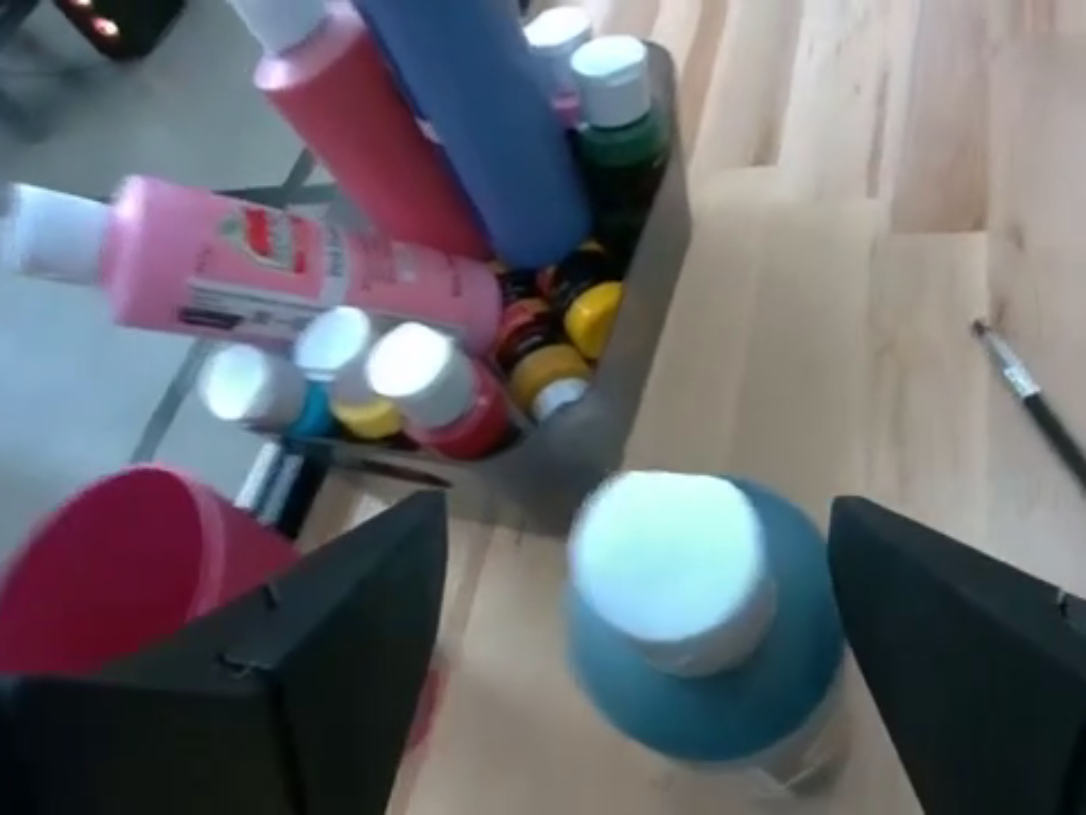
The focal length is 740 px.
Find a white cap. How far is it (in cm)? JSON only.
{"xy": [609, 59], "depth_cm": 26.2}
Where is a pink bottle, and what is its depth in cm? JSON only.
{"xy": [218, 268], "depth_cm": 23.1}
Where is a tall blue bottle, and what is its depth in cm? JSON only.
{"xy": [453, 41], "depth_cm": 23.4}
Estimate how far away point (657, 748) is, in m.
0.118
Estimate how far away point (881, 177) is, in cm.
32.9
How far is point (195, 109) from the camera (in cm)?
245.3
